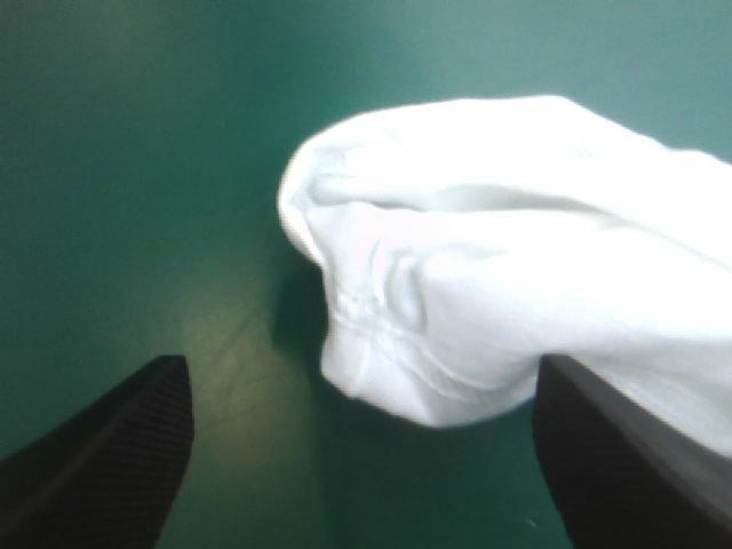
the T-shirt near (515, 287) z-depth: 4.6 inches
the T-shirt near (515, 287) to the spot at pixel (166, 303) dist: 3.9 inches
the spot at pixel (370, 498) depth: 6.2 inches
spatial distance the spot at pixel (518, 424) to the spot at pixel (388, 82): 3.9 inches
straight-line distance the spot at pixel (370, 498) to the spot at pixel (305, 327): 2.0 inches
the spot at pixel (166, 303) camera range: 6.4 inches
